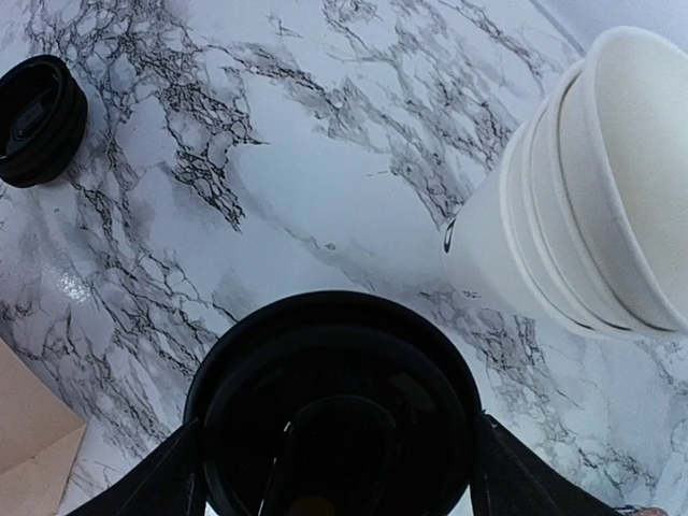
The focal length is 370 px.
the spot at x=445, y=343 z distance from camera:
9.6 centimetres
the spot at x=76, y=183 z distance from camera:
21.7 centimetres
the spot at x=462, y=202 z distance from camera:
22.2 centimetres
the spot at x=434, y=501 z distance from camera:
8.4 centimetres
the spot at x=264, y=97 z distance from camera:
22.9 centimetres
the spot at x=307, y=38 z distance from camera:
23.7 centimetres
